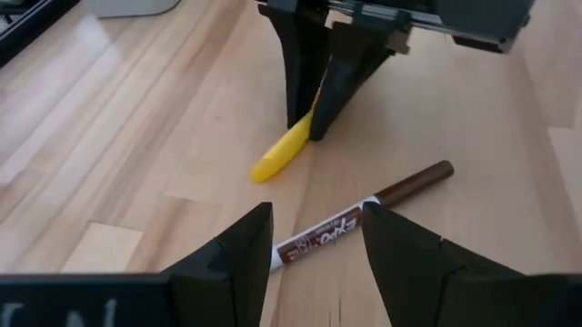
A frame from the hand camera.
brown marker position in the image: (342, 223)
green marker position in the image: Not in the image
